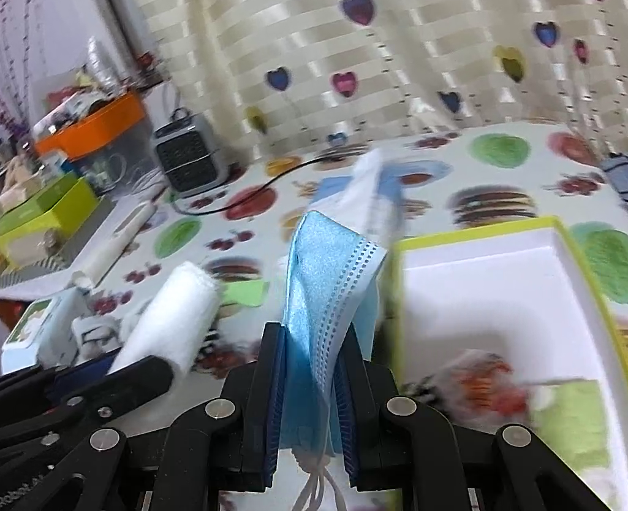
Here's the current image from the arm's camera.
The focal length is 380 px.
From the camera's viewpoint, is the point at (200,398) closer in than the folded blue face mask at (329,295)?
No.

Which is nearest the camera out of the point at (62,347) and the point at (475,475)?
The point at (475,475).

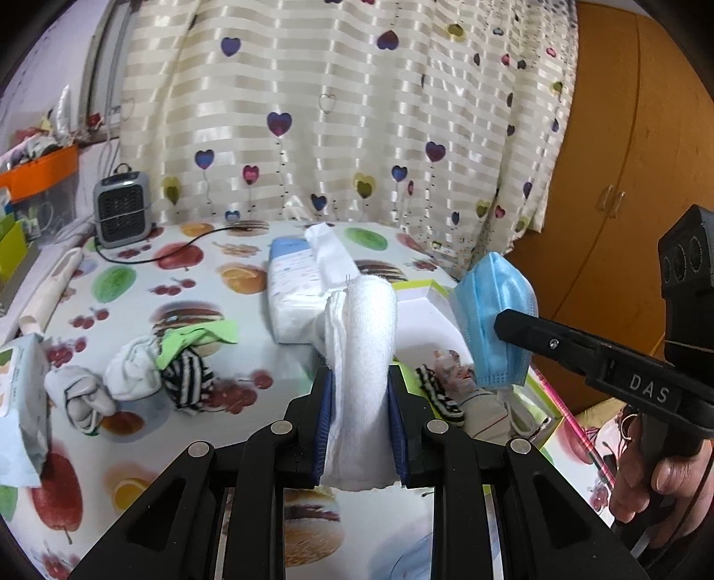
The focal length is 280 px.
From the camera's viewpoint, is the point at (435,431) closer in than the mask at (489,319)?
Yes.

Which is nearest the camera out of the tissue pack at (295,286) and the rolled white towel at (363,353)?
The rolled white towel.

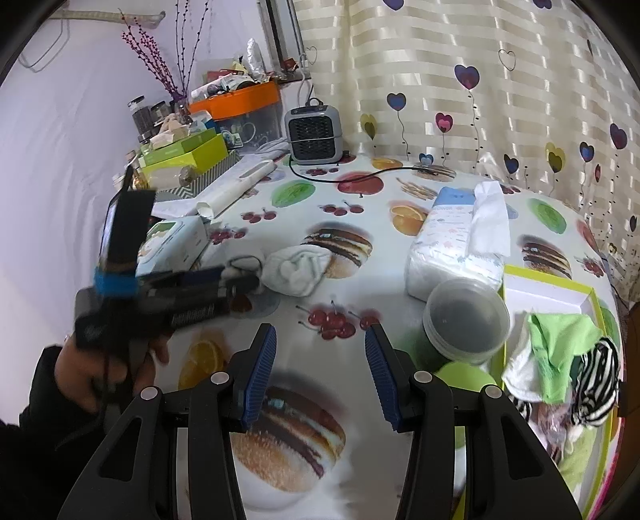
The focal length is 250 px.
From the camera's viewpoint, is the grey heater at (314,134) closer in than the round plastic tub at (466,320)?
No.

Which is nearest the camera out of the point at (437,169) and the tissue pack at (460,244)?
The tissue pack at (460,244).

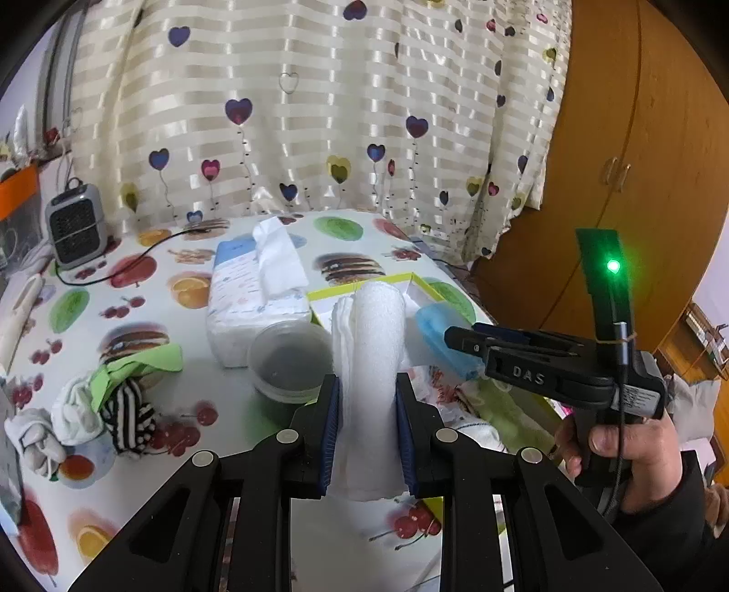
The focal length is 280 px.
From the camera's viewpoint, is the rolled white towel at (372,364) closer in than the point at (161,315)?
Yes.

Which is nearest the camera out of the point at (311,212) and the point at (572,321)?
The point at (311,212).

